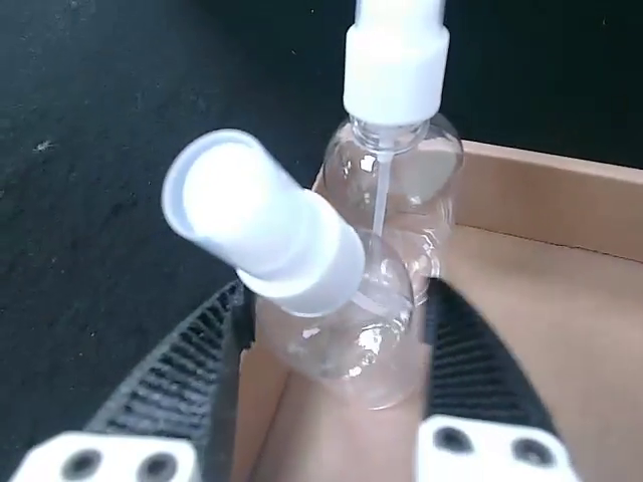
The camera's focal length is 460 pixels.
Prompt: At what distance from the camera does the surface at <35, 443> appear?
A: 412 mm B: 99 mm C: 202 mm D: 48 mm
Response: C

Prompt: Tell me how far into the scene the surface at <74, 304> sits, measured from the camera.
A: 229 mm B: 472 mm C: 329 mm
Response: A

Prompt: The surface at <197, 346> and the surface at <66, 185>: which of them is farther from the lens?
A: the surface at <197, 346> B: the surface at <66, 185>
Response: B

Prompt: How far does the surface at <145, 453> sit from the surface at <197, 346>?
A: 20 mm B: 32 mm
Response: B

